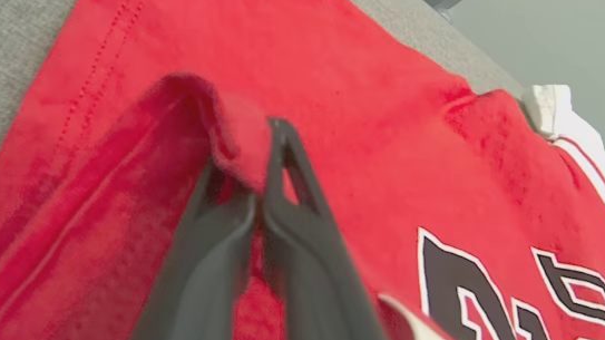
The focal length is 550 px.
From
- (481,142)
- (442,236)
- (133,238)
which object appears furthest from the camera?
(481,142)

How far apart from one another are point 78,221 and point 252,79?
8.3cm

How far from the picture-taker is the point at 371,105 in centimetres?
22.1

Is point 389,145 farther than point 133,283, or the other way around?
point 389,145

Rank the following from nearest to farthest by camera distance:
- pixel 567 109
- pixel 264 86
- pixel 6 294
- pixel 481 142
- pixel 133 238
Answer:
pixel 6 294 < pixel 133 238 < pixel 264 86 < pixel 481 142 < pixel 567 109

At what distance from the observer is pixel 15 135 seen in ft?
0.40

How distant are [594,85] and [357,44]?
684mm

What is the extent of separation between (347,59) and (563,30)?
0.61 meters

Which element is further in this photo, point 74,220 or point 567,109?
point 567,109

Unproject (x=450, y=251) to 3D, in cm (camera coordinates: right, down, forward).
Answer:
(5.6, 3.0, 22.0)

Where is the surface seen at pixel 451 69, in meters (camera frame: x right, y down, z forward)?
(0.085, -0.058, 0.318)

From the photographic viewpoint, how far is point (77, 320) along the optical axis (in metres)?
0.11

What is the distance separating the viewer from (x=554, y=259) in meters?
0.27

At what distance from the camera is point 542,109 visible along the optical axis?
352 mm

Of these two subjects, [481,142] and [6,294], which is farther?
[481,142]

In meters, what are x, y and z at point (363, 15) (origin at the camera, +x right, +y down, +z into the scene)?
(0.029, -0.072, 0.251)

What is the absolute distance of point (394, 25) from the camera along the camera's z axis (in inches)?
11.48

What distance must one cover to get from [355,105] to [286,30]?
0.04m

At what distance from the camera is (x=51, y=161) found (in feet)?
0.41

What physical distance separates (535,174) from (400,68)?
8.8cm

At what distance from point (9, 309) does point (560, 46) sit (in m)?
0.78

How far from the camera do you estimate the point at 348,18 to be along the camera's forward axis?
0.790ft

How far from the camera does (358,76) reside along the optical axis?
0.23 meters
